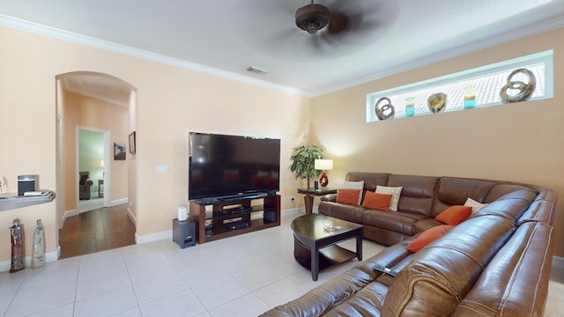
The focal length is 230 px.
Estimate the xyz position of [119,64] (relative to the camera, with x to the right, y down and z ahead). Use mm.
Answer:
(-2325, -1342, 3354)

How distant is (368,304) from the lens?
1.29 meters

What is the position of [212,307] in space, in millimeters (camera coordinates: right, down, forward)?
(-606, 1309, 2055)

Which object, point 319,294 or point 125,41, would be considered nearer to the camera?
point 319,294

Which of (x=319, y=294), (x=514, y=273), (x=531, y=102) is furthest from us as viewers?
(x=531, y=102)

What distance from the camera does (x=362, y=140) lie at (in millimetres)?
4699

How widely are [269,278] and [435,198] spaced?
2.67m

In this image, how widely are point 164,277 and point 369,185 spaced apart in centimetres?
341

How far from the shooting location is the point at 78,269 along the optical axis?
108 inches

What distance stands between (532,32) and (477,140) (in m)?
1.41

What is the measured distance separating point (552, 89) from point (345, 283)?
3541 millimetres

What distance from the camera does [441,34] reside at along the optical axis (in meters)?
3.02

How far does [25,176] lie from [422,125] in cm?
552

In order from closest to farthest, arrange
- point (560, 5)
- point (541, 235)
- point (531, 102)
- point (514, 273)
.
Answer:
1. point (514, 273)
2. point (541, 235)
3. point (560, 5)
4. point (531, 102)

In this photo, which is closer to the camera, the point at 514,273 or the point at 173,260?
the point at 514,273

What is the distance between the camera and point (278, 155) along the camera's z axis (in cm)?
450

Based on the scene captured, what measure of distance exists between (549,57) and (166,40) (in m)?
4.88

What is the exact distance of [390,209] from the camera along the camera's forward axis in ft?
12.2

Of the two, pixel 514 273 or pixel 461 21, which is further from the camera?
pixel 461 21

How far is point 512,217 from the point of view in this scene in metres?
1.34

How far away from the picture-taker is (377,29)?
9.26ft

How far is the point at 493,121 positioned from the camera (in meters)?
3.21

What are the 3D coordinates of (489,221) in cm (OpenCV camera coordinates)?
(98, 30, 111)
